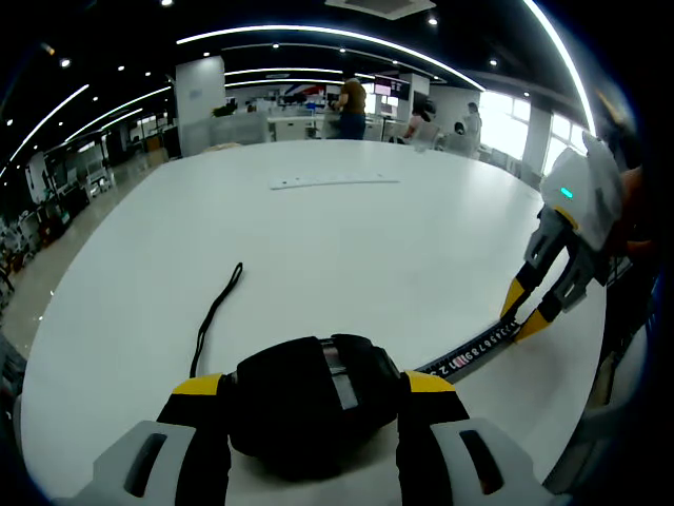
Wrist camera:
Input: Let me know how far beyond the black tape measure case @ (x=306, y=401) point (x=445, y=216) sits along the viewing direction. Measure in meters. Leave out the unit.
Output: 0.294
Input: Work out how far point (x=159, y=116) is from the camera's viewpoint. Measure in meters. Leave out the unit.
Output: 3.472
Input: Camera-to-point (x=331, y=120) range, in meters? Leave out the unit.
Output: 2.674
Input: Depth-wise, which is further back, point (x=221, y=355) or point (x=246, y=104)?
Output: point (x=246, y=104)
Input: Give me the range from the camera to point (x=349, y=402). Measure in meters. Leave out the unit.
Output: 0.074
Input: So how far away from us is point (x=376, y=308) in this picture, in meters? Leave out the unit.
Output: 0.202
